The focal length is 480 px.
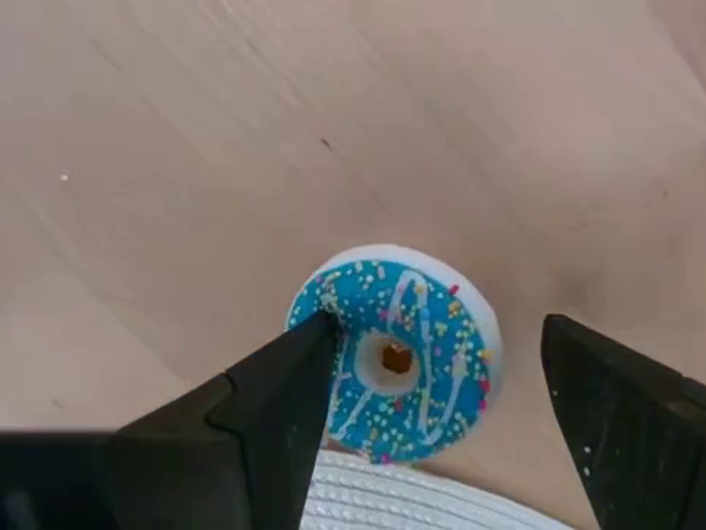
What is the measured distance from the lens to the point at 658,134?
0.309 ft

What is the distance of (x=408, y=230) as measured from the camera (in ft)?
0.350

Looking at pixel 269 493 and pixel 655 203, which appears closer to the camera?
pixel 269 493

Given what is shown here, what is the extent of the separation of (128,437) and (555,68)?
0.317ft

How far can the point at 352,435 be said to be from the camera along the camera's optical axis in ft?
0.355

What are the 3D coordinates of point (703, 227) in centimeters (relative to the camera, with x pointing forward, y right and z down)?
(9.8, 7.8, -0.8)

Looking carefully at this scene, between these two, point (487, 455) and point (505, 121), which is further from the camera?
point (487, 455)

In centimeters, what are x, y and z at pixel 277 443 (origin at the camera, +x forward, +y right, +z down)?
(6.9, -1.1, 2.6)

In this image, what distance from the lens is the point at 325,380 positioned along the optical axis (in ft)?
0.309

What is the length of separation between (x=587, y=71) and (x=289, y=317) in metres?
0.083

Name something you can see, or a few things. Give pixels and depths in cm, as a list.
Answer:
- woven white mat (399, 501): 12.7 cm
- blue sprinkled donut (394, 355): 10.6 cm

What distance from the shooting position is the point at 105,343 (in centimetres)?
12.8

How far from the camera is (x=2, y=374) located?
0.444ft

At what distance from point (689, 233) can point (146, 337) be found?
0.434ft

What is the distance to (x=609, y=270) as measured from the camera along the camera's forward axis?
0.104m

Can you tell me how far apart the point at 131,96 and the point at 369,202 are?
0.057m

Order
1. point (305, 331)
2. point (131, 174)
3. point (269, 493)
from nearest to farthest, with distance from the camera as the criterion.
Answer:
point (269, 493), point (305, 331), point (131, 174)

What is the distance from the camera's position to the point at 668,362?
0.355 ft
